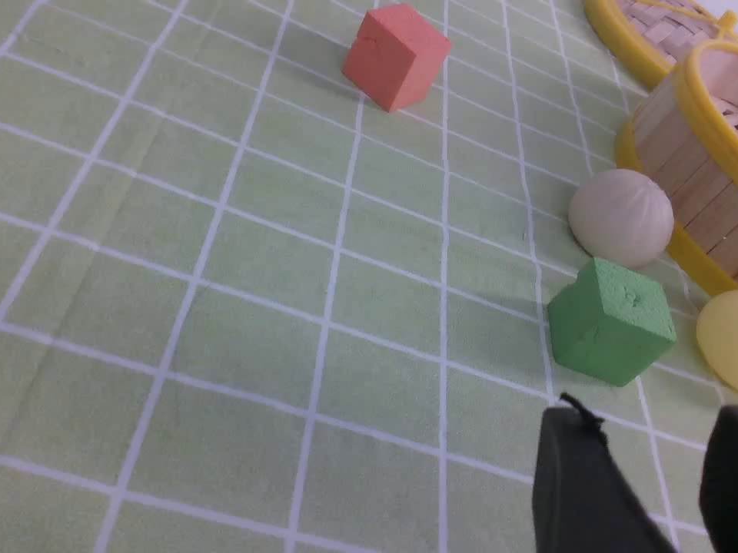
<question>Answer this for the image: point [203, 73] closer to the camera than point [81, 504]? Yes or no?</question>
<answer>no</answer>
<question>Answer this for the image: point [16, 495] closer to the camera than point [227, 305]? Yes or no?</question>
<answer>yes</answer>
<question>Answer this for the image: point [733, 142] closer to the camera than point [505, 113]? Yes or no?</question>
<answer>yes</answer>
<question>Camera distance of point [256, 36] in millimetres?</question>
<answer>348</answer>
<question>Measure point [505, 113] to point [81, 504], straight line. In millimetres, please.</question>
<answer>316</answer>
